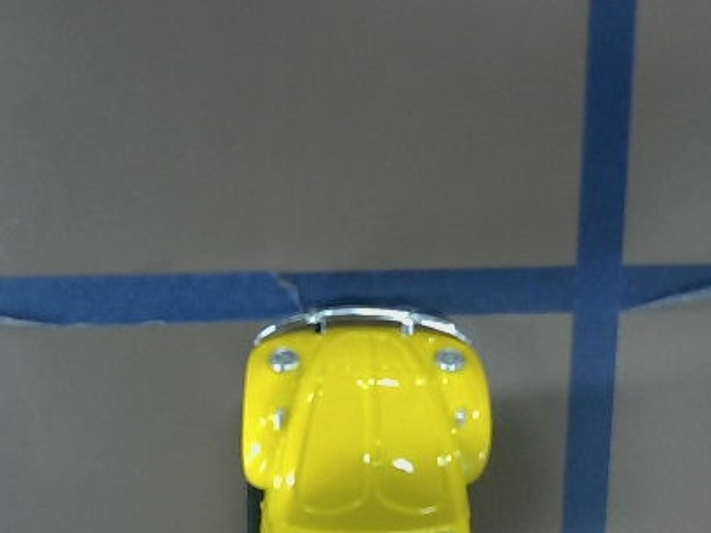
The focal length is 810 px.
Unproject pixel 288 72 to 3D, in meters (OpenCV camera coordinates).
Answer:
(-0.013, -0.039, 0.162)

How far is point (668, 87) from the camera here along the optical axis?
0.17 meters

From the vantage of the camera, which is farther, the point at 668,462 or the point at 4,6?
the point at 668,462

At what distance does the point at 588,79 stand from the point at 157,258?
0.10 meters

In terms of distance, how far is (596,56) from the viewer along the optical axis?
17.0 centimetres

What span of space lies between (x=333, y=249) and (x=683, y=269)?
76mm

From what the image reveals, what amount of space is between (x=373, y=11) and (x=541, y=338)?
0.08 m

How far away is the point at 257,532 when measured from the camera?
6.66 inches

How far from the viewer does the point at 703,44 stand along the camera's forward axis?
17.3 cm

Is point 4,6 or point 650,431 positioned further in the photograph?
point 650,431

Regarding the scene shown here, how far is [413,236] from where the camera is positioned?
0.17m

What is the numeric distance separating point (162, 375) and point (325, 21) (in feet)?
0.26

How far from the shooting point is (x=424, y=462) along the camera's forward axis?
0.467 feet

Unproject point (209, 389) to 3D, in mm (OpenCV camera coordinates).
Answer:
(-30, 26, 166)

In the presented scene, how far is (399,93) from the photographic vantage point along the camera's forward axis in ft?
0.54

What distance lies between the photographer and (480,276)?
6.75 inches

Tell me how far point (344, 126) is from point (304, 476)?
0.229ft

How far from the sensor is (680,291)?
0.18m

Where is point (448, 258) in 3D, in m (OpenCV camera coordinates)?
(0.019, -0.002, 0.170)

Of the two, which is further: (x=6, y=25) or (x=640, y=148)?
(x=640, y=148)
